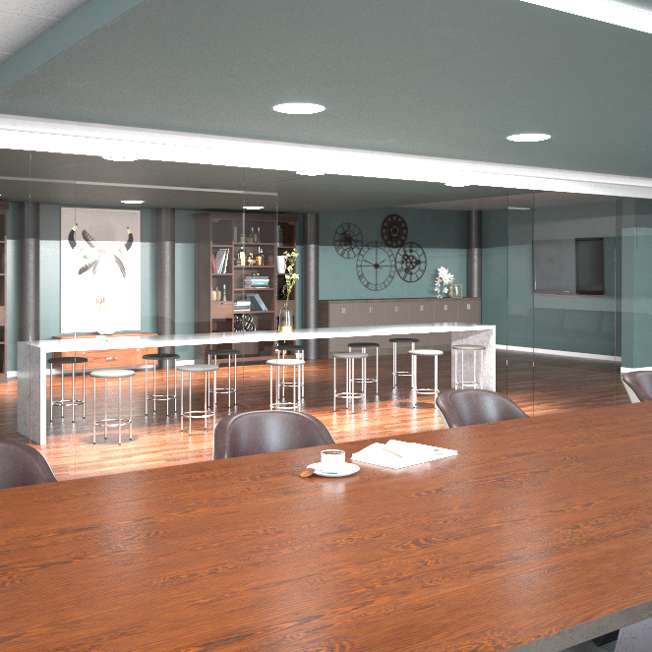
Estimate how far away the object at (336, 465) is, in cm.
238.9
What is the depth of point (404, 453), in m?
2.579
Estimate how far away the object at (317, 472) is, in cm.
236.5
